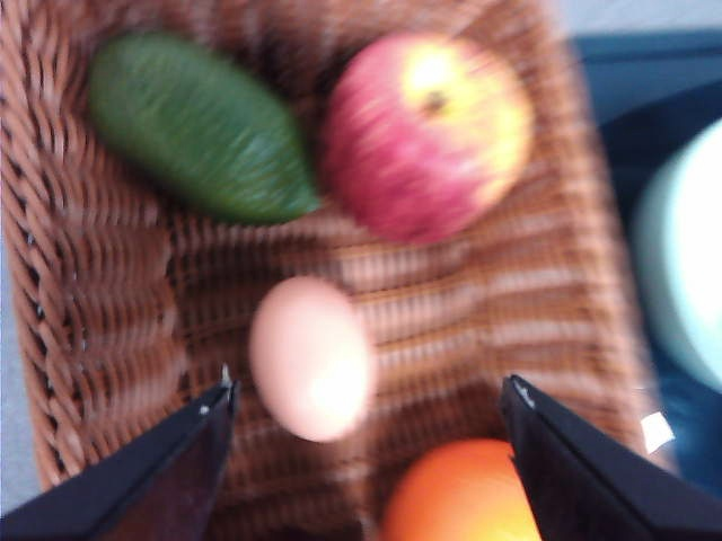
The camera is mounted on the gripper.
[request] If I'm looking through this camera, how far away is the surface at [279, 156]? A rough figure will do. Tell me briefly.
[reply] I'd say 17 centimeters.
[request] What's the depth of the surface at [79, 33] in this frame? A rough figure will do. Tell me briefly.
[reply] About 17 centimeters.
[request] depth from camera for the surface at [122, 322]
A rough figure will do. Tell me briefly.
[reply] I'd estimate 17 centimeters.
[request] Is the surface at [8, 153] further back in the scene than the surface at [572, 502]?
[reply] Yep.
